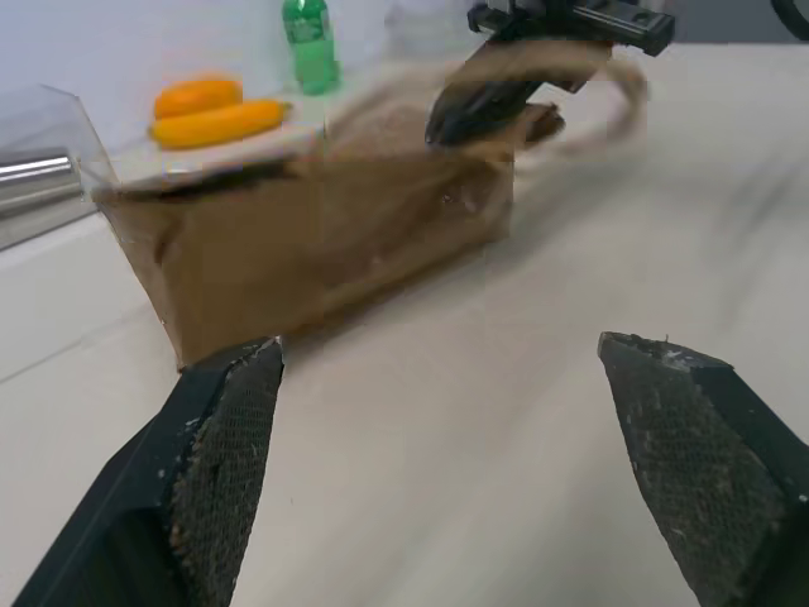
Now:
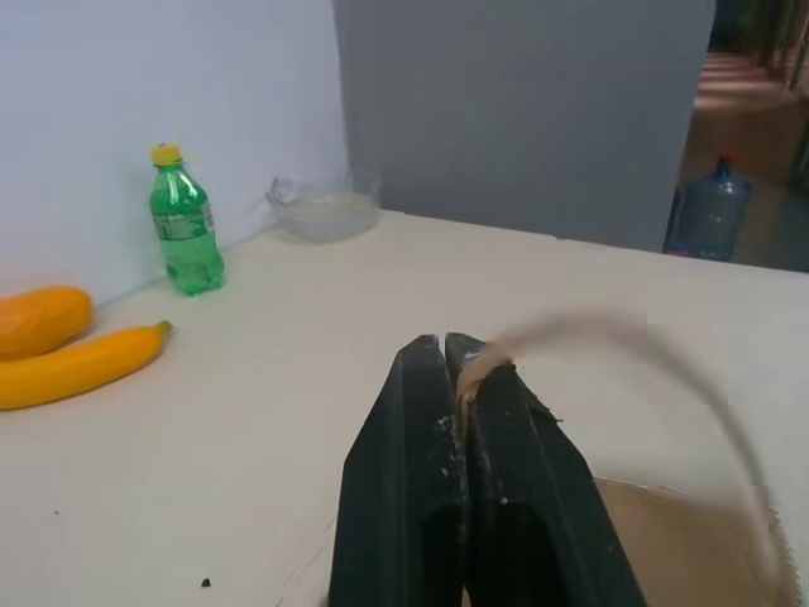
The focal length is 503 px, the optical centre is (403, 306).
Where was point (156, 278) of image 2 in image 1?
[289, 85]
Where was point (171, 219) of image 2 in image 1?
[297, 23]
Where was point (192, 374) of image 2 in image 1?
[300, 132]
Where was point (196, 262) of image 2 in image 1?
[315, 64]
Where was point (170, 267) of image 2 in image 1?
[298, 74]
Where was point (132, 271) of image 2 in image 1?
[272, 76]
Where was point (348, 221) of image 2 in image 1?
[452, 40]
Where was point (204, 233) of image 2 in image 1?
[322, 38]
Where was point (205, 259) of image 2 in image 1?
[322, 62]
